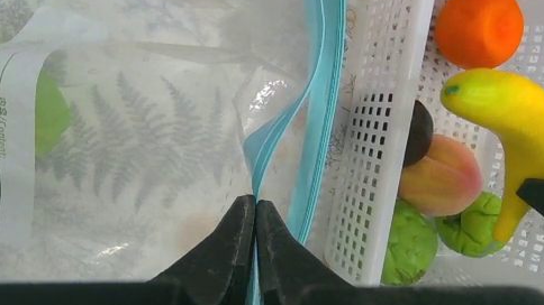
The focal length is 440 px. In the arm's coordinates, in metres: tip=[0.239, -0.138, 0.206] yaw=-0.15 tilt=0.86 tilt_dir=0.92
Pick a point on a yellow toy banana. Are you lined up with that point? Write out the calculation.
Yellow toy banana: pixel (504, 101)
Going straight down, the gripper lands at: (128, 145)
Error right in the picture: about 0.146 m
Error up in the picture: about 0.034 m
Picture right, in the arm's axes = (cos(yaw), sin(yaw)) = (cos(-0.15), sin(-0.15)) = (0.989, -0.149)
Picture up, in the arm's axes = (-sin(yaw), cos(yaw)) = (0.149, 0.989)
Move = error right * picture right + error up * picture up = 0.146 * (0.989, -0.149) + 0.034 * (0.149, 0.989) = (0.149, 0.012) m
Target = tip + move = (0.239, -0.138) + (0.149, 0.012) = (0.388, -0.126) m
Length of the move = sqrt(0.149^2 + 0.012^2) = 0.149 m
Lined up (within 0.02 m)? 0.149 >= 0.02, so no
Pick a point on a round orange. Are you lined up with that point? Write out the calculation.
Round orange: pixel (481, 21)
Going straight down, the gripper lands at: (128, 145)
Error right in the picture: about 0.282 m
Error up in the picture: about 0.097 m
Picture right, in the arm's axes = (cos(yaw), sin(yaw)) = (cos(-0.15), sin(-0.15)) = (0.989, -0.149)
Picture up, in the arm's axes = (-sin(yaw), cos(yaw)) = (0.149, 0.989)
Move = error right * picture right + error up * picture up = 0.282 * (0.989, -0.149) + 0.097 * (0.149, 0.989) = (0.293, 0.054) m
Target = tip + move = (0.239, -0.138) + (0.293, 0.054) = (0.532, -0.084) m
Length of the move = sqrt(0.293^2 + 0.054^2) = 0.298 m
Lined up (within 0.02 m)? 0.298 >= 0.02, so no
